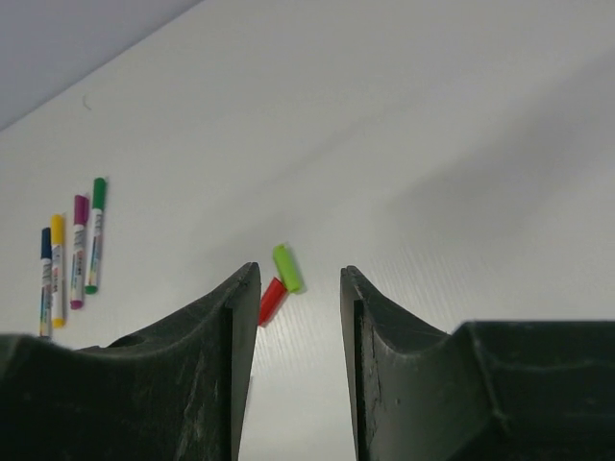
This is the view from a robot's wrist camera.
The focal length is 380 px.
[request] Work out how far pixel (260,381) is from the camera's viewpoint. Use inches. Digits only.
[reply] 11.7
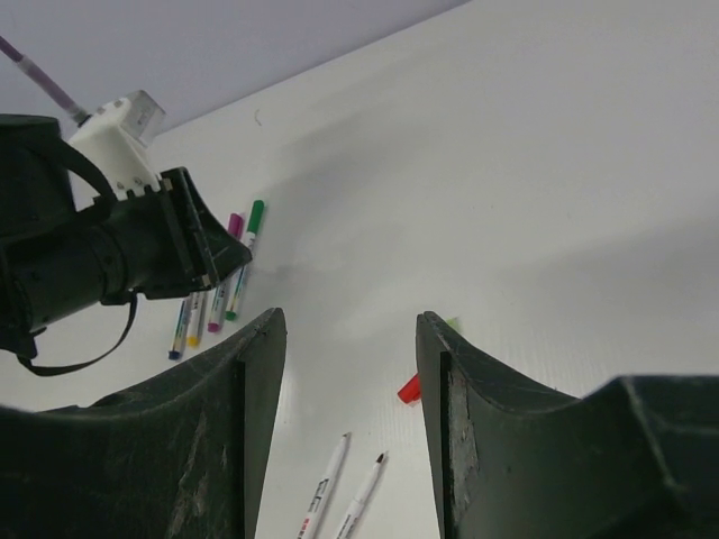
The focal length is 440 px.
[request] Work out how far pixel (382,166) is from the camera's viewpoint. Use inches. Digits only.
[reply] 17.8
